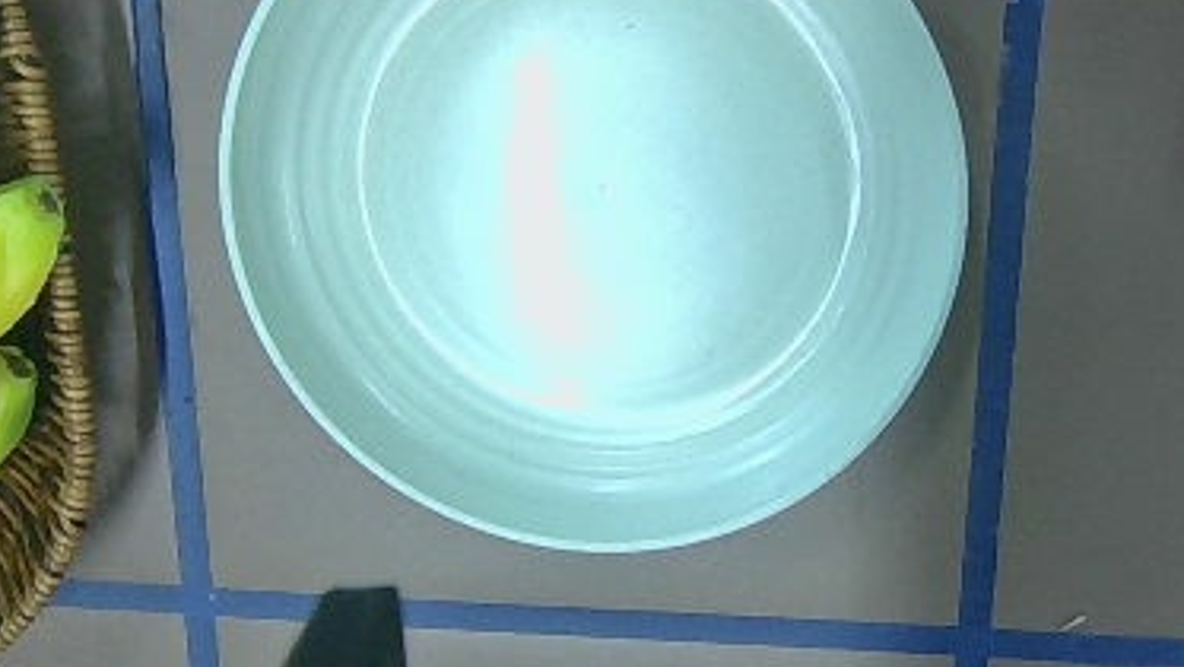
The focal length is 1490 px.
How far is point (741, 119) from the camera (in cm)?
39.9
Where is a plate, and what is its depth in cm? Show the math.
Location: (595, 141)
Edge pixels: (220, 184), (966, 184)
Span in pixels = 966 - 220 = 746 px
Real span ≈ 19.6 cm
Distance = focal length · real span / span in pixels = 1490 · 19.6 / 746 = 39.1 cm
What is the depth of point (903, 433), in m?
0.429
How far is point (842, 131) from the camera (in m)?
0.396
